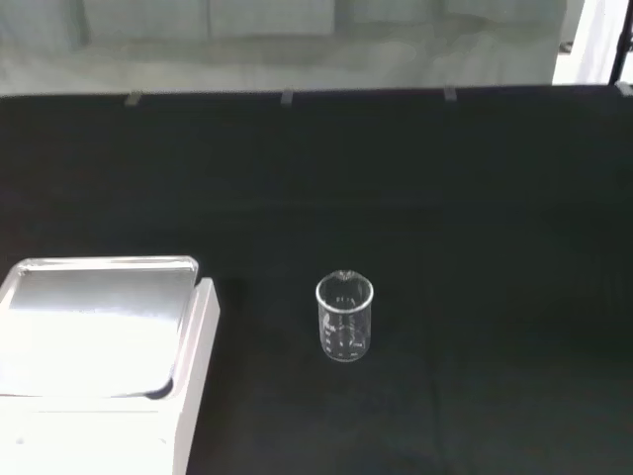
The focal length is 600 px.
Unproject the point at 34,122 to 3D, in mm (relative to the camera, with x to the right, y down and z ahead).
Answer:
(-450, -184, 964)

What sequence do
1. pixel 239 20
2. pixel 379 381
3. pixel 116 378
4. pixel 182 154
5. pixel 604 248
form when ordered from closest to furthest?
1. pixel 116 378
2. pixel 379 381
3. pixel 604 248
4. pixel 182 154
5. pixel 239 20

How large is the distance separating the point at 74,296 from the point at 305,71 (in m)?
0.866

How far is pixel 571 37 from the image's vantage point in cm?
133.3

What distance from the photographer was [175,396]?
502 mm

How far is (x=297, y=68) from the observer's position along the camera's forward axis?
1.302m

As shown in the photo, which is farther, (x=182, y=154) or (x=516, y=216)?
(x=182, y=154)

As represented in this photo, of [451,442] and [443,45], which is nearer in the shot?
[451,442]

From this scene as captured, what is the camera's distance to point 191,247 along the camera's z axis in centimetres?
72.5

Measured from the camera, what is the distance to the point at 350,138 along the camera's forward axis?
899mm

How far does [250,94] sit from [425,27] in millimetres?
461

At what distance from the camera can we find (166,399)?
49.8cm

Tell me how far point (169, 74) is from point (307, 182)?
613 mm

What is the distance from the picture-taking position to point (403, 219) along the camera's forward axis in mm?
753

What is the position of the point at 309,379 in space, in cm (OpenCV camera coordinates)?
(-1.0, 13.4, 57.5)

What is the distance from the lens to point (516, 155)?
33.40 inches

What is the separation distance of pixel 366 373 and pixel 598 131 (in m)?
0.555

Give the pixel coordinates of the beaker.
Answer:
[345,318]
